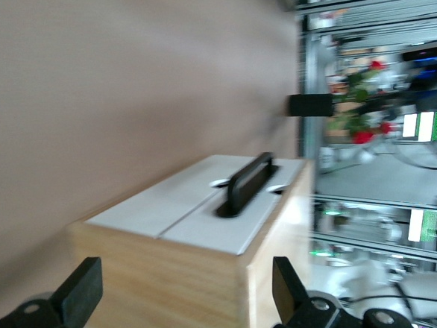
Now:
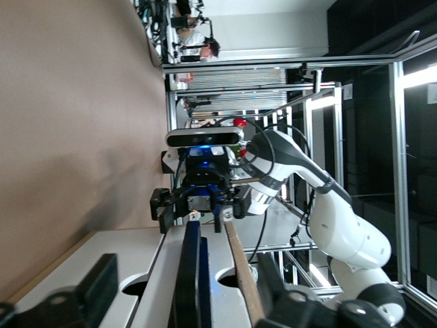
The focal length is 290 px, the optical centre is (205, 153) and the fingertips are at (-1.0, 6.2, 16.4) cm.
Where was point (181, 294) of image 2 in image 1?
[229, 186]
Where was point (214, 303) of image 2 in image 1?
[254, 198]
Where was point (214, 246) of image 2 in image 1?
[285, 172]
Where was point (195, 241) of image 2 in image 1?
[258, 162]
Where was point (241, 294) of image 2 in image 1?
[276, 198]
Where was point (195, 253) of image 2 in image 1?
[253, 169]
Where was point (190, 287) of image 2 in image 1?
[234, 181]
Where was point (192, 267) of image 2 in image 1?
[243, 173]
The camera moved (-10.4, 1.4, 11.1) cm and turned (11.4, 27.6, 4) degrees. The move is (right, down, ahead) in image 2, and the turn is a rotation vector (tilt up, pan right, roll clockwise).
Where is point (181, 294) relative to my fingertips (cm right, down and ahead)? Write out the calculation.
Match in image 1: (229, 186)
Lens distortion: small
Without the rotation = (229, 186) rotated by (-11.4, -27.6, -4) degrees = (85, 256)
Shift in x = 85 − 181 = -96 px
Pixels from centre = 85 − 205 = -120 px
Depth = (focal length × move right − pixels from centre × move ahead) / shift = (290 × (-10.4) − (-120) × 11.1) / (-96) = (-3016 − (-1332)) / (-96) = -1684 / (-96) = 17.5 cm
Right of the camera = (x − centre x) × depth / focal length = (181 − 205) × 17.5 / 290 = -1.4 cm
Down from the camera = (y − centre y) × depth / focal length = (294 − 153) × 17.5 / 290 = 8.5 cm
From the fingertips = (right, down, depth) − fingertips = (-1.4, 8.5, 17.5) − (-1.0, 6.2, 16.4) = (-0.4, 2.3, 1.1) cm
Between the fingers? no
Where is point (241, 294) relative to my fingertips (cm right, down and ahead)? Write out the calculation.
Match in image 1: (276, 198)
Lens distortion: small
Without the rotation = (276, 198) rotated by (-11.4, -27.6, -4) degrees = (138, 260)
Shift in x = 138 − 241 = -103 px
Pixels from centre = 138 − 205 = -67 px
Depth = (focal length × move right − pixels from centre × move ahead) / shift = (290 × (-10.4) − (-67) × 11.1) / (-103) = (-3016 − (-743.7)) / (-103) = -2272.3 / (-103) = 22.1 cm
Right of the camera = (x − centre x) × depth / focal length = (241 − 205) × 22.1 / 290 = 2.7 cm
Down from the camera = (y − centre y) × depth / focal length = (294 − 153) × 22.1 / 290 = 10.7 cm
From the fingertips = (right, down, depth) − fingertips = (2.7, 10.7, 22.1) − (-1.0, 6.2, 16.4) = (3.7, 4.5, 5.7) cm
Between the fingers? no
